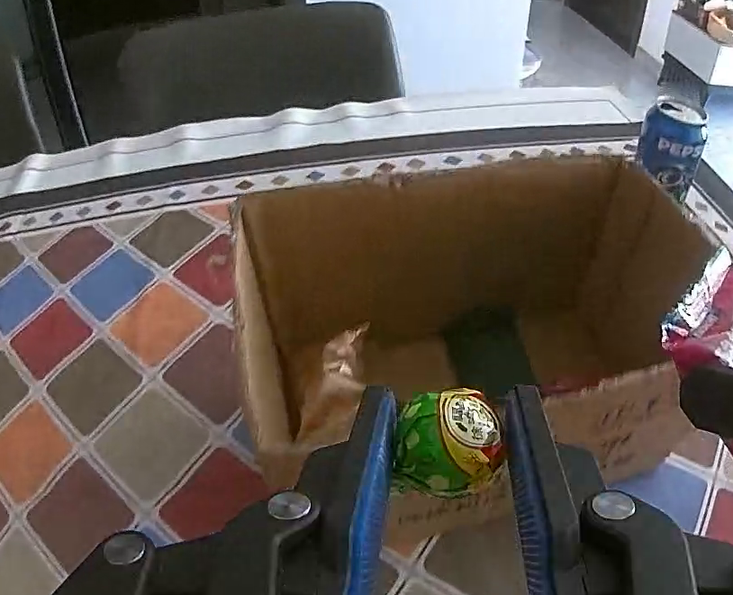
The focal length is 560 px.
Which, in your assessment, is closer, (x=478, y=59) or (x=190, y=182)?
(x=190, y=182)

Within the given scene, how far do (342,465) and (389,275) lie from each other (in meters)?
0.24

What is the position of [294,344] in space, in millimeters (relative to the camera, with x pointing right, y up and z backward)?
(-48, -31, -367)

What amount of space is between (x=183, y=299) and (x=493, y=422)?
14.93 inches

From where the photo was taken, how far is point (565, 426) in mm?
213

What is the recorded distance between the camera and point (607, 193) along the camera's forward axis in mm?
318

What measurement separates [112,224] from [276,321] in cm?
27.9

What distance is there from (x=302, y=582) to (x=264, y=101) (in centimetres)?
66.6

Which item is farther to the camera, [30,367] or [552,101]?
[552,101]

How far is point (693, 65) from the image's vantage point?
1.97m

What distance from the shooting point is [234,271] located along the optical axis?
24.5cm

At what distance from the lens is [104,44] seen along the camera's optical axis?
8.935 feet

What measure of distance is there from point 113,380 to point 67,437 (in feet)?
0.20

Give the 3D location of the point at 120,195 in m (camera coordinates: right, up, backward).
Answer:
(-0.270, 0.104, -0.552)

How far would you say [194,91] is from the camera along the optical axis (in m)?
0.64

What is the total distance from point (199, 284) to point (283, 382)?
0.512 ft

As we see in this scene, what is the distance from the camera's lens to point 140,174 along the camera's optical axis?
57.8 centimetres

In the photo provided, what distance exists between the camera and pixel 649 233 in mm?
295

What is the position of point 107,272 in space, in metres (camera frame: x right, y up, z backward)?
(-0.240, 0.020, -0.473)

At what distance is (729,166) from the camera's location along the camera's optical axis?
5.870 feet

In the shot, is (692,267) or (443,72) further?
(443,72)

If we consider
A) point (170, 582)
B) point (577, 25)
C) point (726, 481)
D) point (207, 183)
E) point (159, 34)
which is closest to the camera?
point (170, 582)

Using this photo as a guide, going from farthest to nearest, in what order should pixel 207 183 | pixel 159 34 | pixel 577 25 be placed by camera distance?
pixel 577 25 → pixel 159 34 → pixel 207 183
